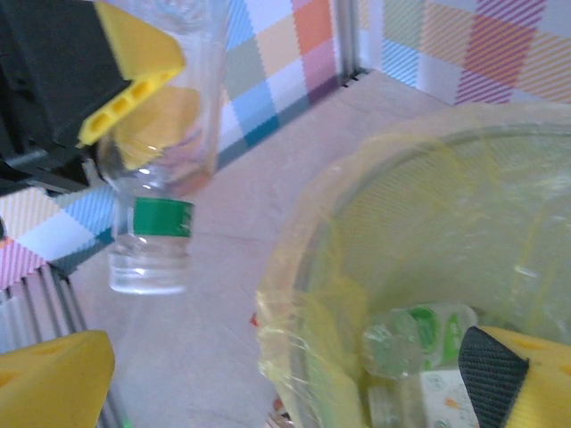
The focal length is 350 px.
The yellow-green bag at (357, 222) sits 0.237 m from the camera.
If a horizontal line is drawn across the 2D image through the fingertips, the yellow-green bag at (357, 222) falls above it.
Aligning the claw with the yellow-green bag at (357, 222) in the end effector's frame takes 0.049 m to the right and 0.037 m down.
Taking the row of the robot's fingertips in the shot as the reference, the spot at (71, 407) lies below it.
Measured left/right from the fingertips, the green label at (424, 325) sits 0.133 m to the right.
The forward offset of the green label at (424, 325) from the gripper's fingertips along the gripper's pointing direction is 0.184 m.
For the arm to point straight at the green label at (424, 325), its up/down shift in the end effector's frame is 0.167 m down.
